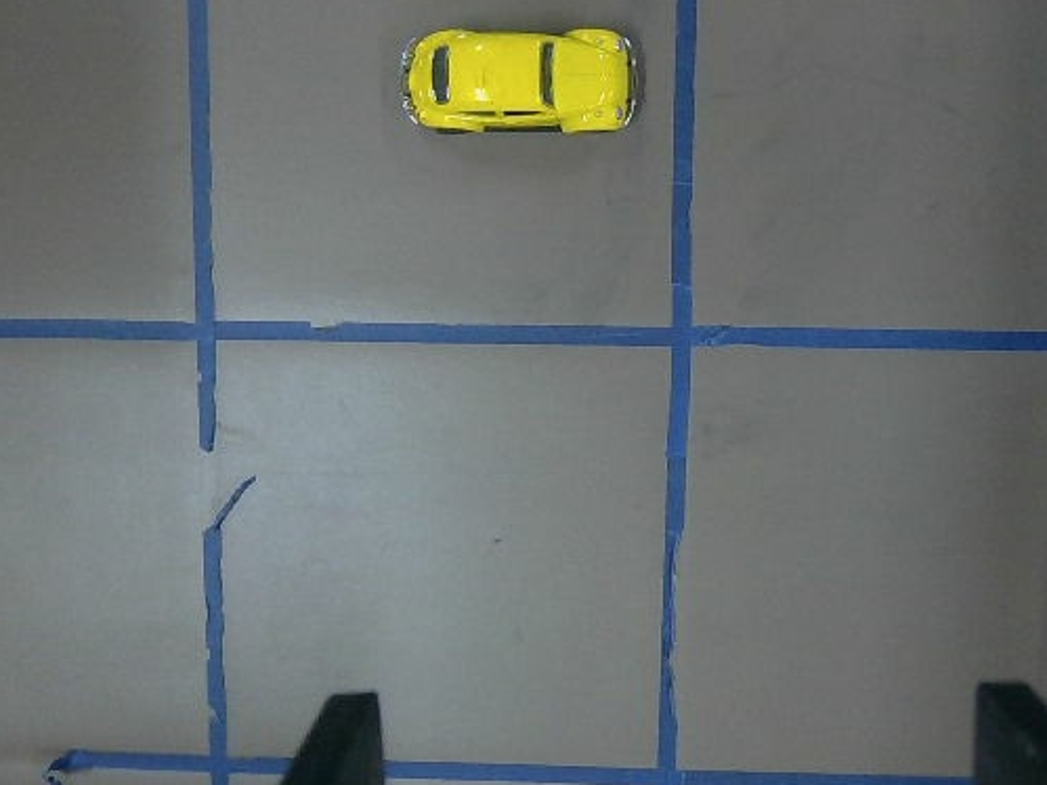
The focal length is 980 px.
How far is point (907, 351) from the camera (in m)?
0.498
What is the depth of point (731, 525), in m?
0.512
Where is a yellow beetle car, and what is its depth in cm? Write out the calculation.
Pixel: (473, 82)
Edges: (403, 81), (634, 81)
Apparent span = 634 - 403 = 231 px
True span ≈ 11.1 cm
Distance from the camera = focal length · true span / apparent span = 980 · 11.1 / 231 = 47.1 cm
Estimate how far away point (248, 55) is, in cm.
49.1
